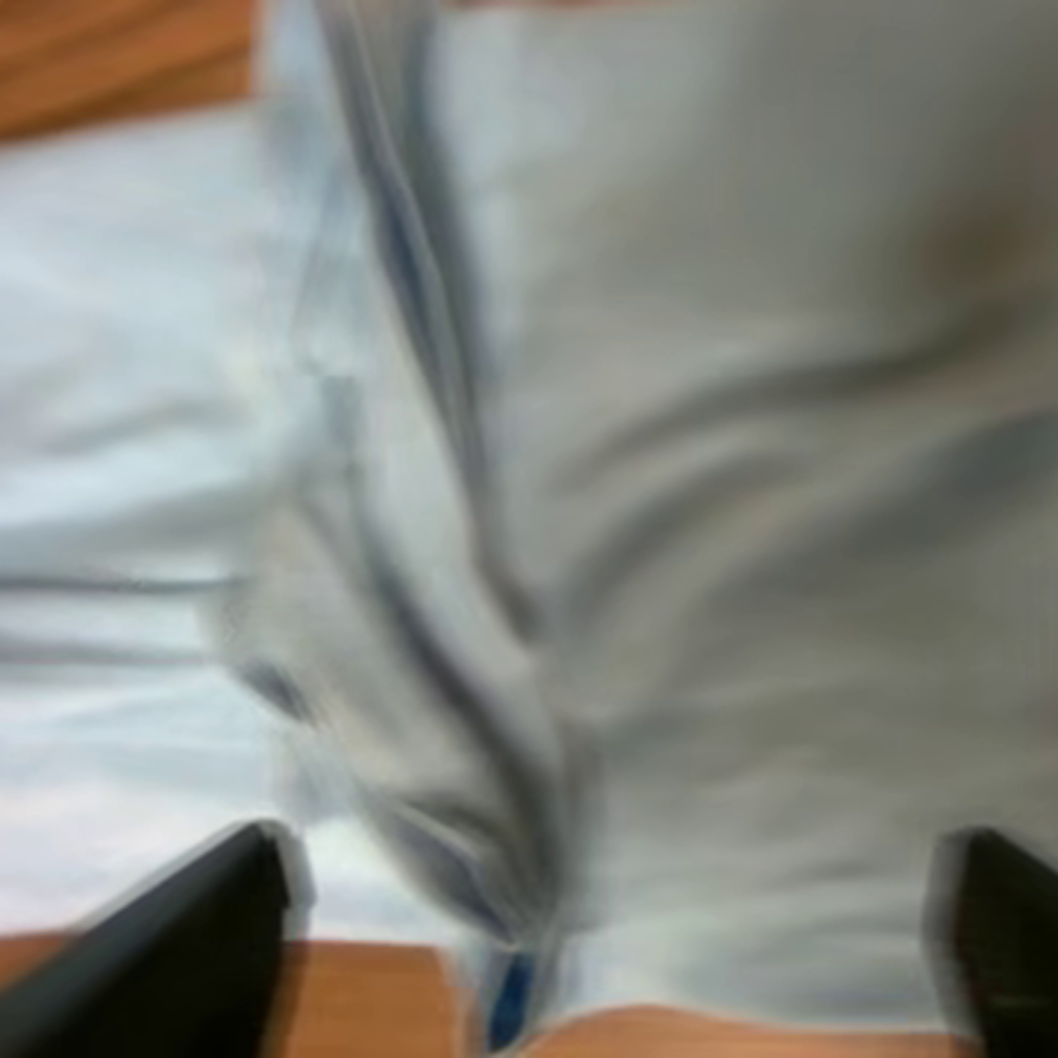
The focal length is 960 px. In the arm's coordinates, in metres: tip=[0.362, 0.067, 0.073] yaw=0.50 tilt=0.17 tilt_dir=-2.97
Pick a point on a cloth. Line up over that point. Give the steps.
Cloth: at (689, 612)
Going straight down, the gripper lands at: (691, 557)
Offset right in the image ≈ 0.000 m
Offset up in the image ≈ -0.012 m
Image right, in the arm's axes = (cos(yaw), sin(yaw)) = (cos(0.50), sin(0.50)) = (0.878, 0.479)
Image up, in the arm's axes = (-sin(yaw), cos(yaw)) = (-0.479, 0.878)
Move = offset right · image right + offset up · image up = 0.000 · (0.878, 0.479) + (-0.012) · (-0.479, 0.878) = (0.006, -0.011) m
Goal = tip + move = (0.362, 0.067) + (0.006, -0.011) = (0.368, 0.056) m
Length of the move = √(0.006² + (-0.011)²) = 0.013 m
Already lined up (within 0.02 m)? 0.013 < 0.02, so yes
